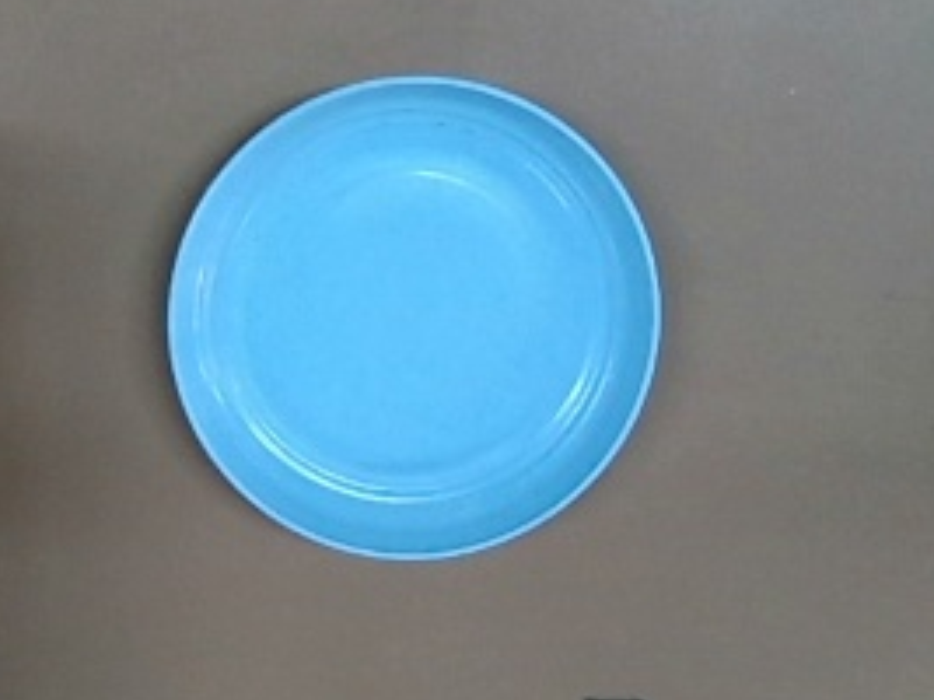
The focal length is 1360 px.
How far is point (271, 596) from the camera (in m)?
0.580
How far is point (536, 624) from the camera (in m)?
0.585
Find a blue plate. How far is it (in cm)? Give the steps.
Location: (414, 288)
Endpoints: (169, 318), (659, 318)
Size in pixels = 659 - 169 = 490 px
Actual size ≈ 19.7 cm
Depth = focal length · actual size / size in pixels = 1360 · 19.7 / 490 = 54.7 cm
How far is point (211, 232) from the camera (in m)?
0.539
